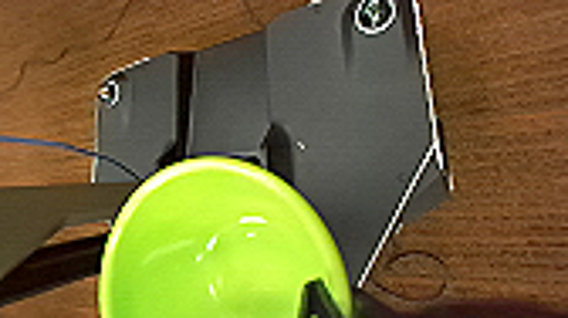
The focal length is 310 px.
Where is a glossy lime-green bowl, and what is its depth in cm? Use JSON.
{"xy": [221, 245], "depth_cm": 16.6}
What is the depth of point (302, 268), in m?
0.15
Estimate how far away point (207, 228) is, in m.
0.17
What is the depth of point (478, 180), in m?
0.59
